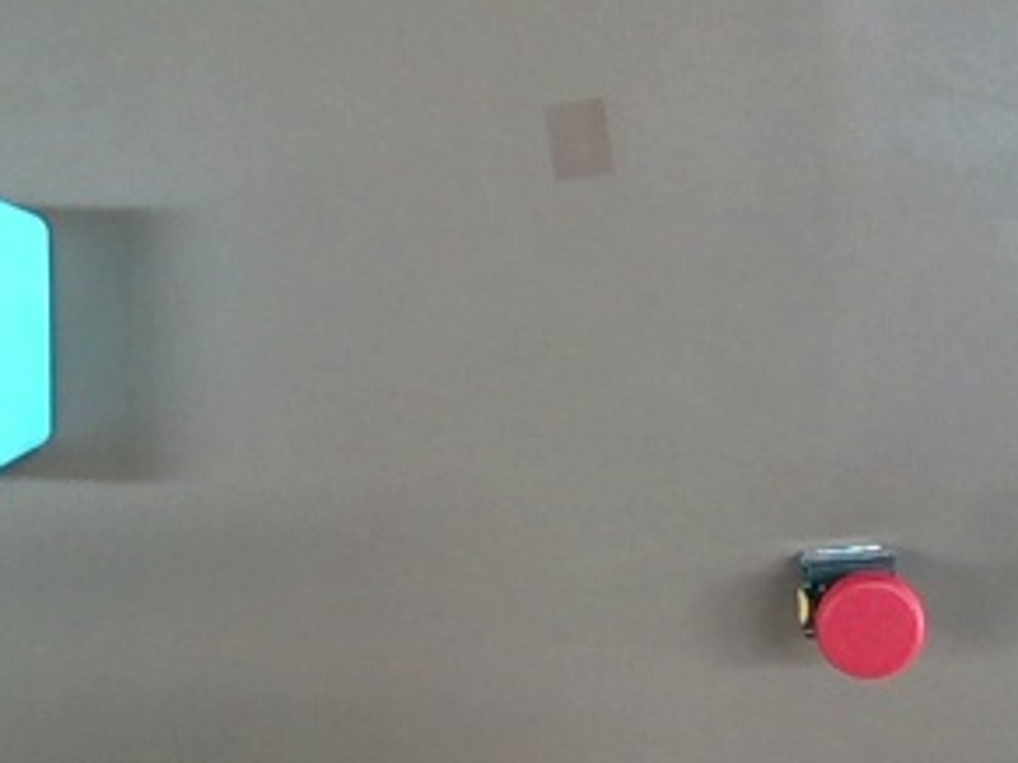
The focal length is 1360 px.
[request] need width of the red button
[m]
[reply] My estimate is 0.038 metres.
